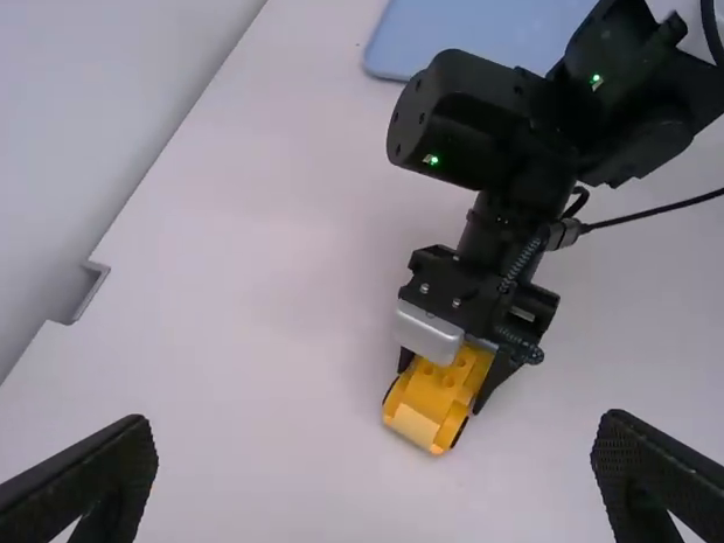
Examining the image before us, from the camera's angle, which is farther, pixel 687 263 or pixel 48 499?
pixel 687 263

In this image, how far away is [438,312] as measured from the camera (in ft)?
0.936

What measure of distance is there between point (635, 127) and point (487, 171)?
0.246ft

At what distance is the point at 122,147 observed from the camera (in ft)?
1.613

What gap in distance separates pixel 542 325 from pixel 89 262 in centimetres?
42.5

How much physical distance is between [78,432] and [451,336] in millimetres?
316

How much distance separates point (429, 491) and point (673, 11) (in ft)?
1.045

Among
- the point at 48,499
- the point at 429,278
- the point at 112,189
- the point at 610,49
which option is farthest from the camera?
the point at 112,189

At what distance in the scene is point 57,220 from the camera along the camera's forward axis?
1.450ft

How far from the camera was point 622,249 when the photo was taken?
40.7 centimetres

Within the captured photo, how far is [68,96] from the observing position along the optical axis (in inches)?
16.61

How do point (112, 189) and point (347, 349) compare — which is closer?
point (347, 349)

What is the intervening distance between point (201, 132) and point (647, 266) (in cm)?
48.7

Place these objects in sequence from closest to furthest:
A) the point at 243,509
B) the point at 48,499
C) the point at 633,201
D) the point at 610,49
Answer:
the point at 48,499, the point at 610,49, the point at 243,509, the point at 633,201

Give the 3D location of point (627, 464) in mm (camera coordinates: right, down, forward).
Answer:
(49, 35, 82)

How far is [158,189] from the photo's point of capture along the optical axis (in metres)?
0.496

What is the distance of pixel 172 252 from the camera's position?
45.4 centimetres

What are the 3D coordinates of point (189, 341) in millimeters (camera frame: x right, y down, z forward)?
(-152, 62, 406)

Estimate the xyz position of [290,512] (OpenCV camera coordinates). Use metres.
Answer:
(-0.052, 0.176, 0.332)

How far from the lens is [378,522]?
1.060ft

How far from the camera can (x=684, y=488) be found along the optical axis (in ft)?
0.220

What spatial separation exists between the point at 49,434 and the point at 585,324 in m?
0.454
